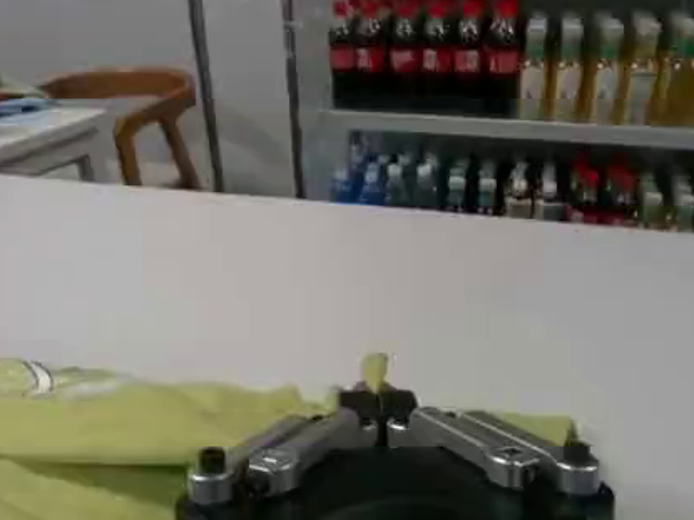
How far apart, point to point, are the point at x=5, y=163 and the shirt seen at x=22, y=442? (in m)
0.799 m

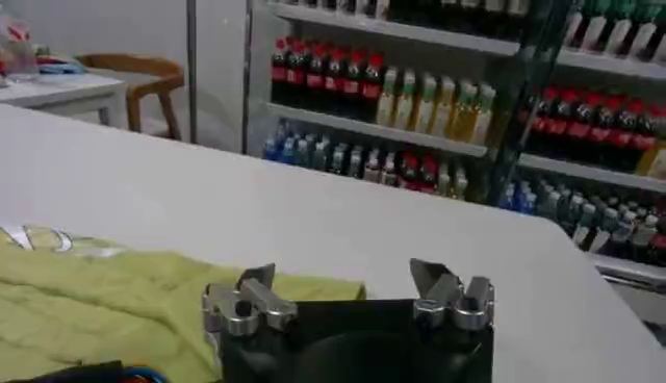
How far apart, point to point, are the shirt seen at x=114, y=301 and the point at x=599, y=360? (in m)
0.474 m

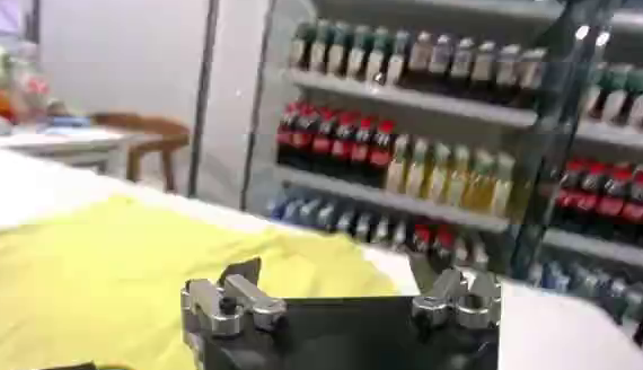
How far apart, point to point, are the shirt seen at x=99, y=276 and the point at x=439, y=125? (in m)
1.163 m

